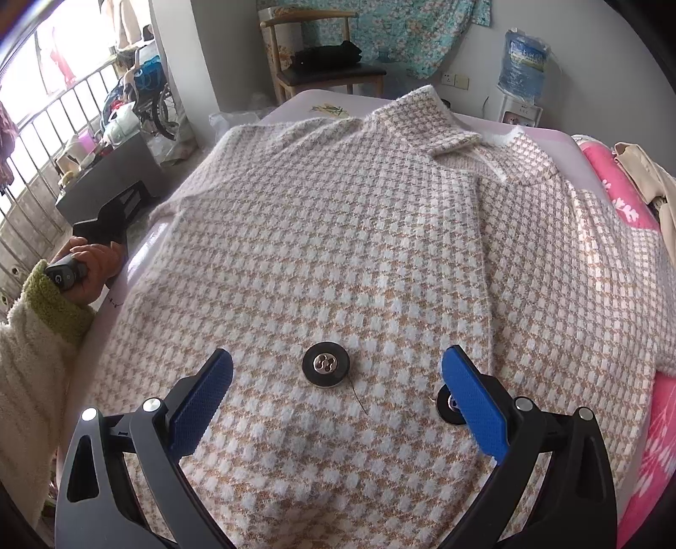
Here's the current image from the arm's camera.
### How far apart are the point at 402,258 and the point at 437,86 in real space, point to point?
approximately 1.604 m

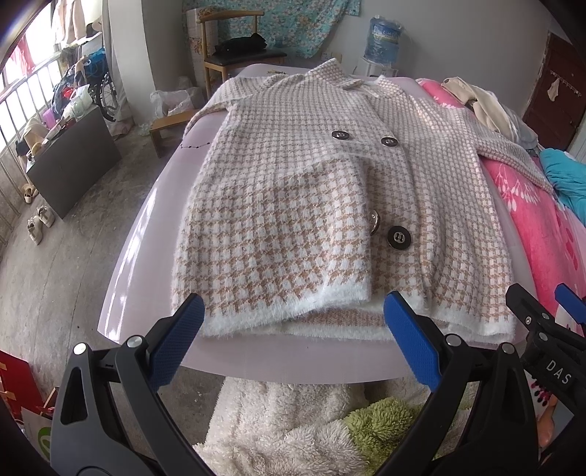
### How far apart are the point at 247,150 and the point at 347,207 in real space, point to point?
approximately 0.157 m

